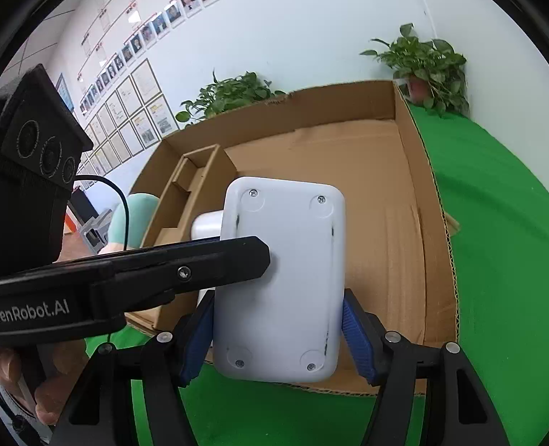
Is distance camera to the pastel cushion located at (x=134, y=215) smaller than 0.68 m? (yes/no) Yes
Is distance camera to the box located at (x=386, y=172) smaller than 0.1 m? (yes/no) No
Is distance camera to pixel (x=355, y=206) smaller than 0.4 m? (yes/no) Yes
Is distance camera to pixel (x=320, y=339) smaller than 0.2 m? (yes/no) Yes
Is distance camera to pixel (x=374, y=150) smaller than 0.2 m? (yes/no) No
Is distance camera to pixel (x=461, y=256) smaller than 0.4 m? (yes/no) Yes
